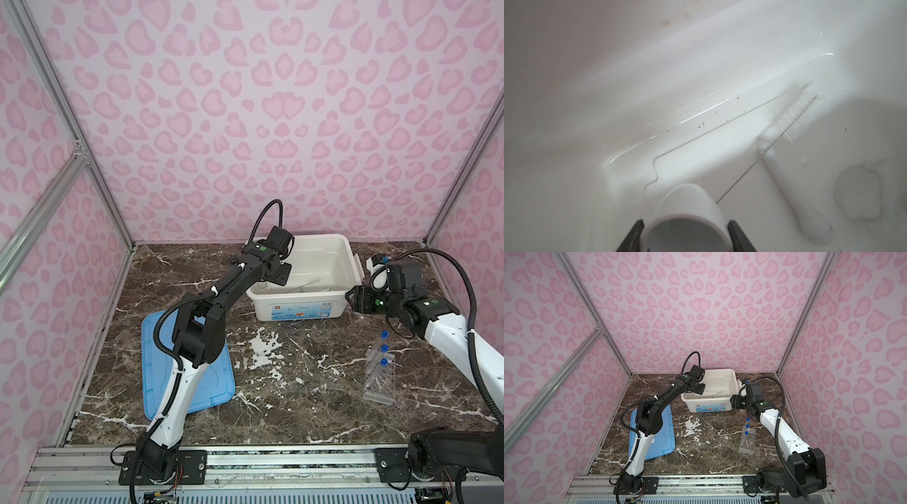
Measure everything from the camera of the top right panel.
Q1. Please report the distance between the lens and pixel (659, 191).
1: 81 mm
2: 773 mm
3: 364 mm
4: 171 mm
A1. 4

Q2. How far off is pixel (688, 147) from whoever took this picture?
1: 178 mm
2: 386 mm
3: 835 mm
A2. 1

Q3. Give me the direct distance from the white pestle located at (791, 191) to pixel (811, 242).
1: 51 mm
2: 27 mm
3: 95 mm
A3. 1

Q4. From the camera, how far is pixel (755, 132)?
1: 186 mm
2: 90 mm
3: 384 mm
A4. 1

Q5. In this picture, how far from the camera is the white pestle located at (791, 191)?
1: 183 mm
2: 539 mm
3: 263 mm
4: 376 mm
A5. 1

